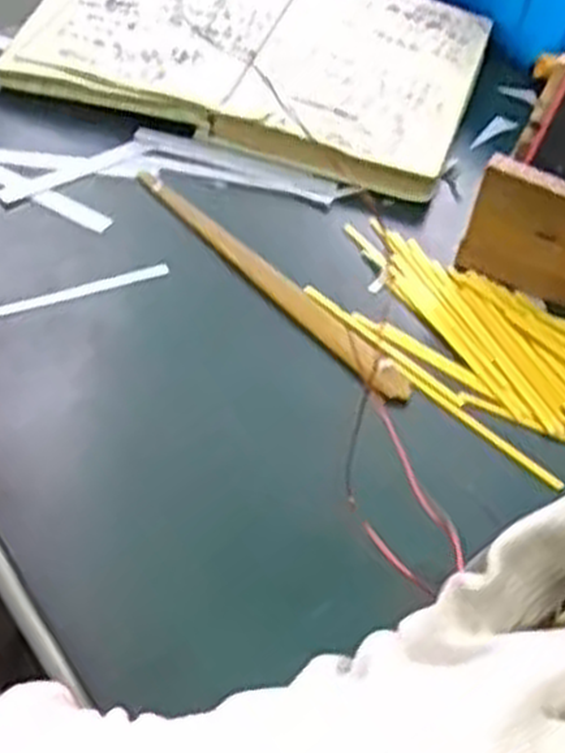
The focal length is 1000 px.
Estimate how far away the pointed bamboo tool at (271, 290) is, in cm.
53.8
